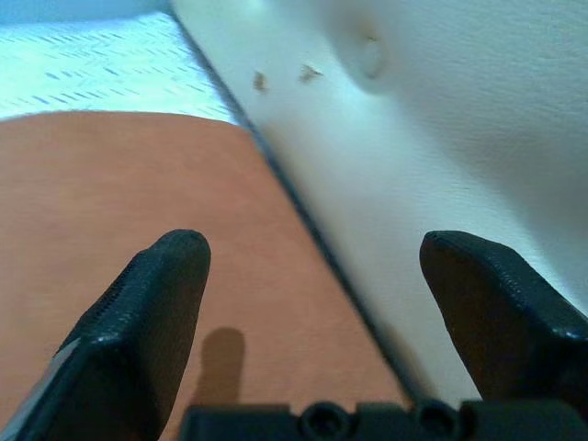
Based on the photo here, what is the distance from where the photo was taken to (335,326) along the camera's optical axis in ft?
0.633

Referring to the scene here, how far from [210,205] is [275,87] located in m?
0.131

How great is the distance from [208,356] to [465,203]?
0.422ft

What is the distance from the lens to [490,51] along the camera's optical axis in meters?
0.135

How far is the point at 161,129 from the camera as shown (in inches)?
11.95

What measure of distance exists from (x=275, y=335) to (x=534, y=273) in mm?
124

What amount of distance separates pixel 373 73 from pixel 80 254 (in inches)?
7.18

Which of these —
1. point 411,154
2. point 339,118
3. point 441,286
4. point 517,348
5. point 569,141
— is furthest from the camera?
point 339,118

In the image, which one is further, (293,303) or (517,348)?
(293,303)

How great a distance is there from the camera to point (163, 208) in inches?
8.84

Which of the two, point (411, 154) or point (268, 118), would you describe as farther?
point (268, 118)

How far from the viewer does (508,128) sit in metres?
0.134

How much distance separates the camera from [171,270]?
77 mm

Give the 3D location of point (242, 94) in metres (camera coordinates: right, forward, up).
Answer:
(-0.054, 0.385, 0.129)

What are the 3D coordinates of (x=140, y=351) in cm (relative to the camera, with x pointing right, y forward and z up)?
(-2.5, 6.1, -2.2)

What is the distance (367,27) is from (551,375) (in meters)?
0.188

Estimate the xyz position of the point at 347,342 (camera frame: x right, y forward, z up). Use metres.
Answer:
(0.027, 0.188, -0.063)

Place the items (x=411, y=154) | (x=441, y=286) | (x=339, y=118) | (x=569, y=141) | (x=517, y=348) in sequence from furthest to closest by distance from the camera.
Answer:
(x=339, y=118)
(x=411, y=154)
(x=569, y=141)
(x=441, y=286)
(x=517, y=348)

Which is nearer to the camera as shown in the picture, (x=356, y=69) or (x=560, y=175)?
(x=560, y=175)

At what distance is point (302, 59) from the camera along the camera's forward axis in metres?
0.264

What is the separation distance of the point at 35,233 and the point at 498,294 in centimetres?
22.3

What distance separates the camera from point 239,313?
7.00 inches

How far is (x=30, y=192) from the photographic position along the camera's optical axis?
22.7 centimetres
